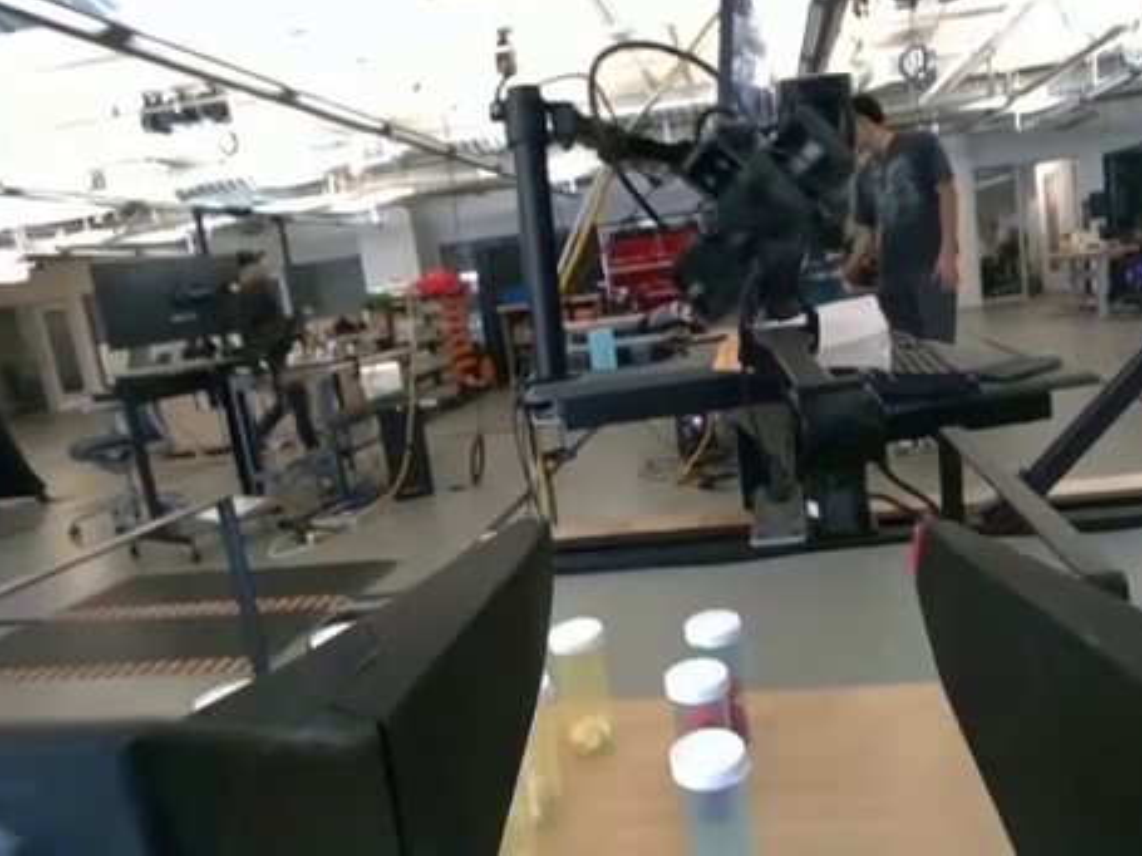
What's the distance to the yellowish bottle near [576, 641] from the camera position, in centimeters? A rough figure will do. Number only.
37
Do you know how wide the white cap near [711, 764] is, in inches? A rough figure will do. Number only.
1
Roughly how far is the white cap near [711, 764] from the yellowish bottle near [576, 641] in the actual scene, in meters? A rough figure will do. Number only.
0.13
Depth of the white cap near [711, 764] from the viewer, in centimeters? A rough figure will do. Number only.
26
